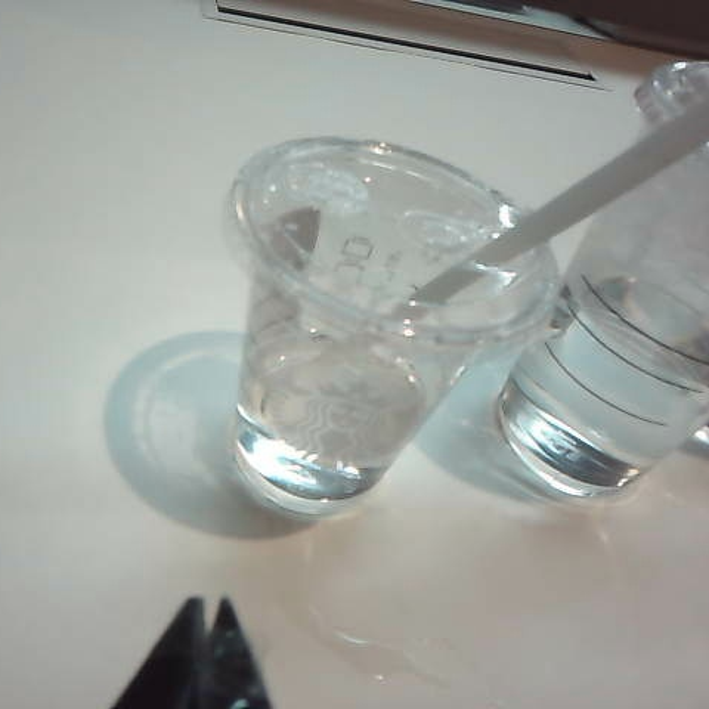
Measured at the fingertips, my distance to the cup seen at [380, 327] is 89 mm.
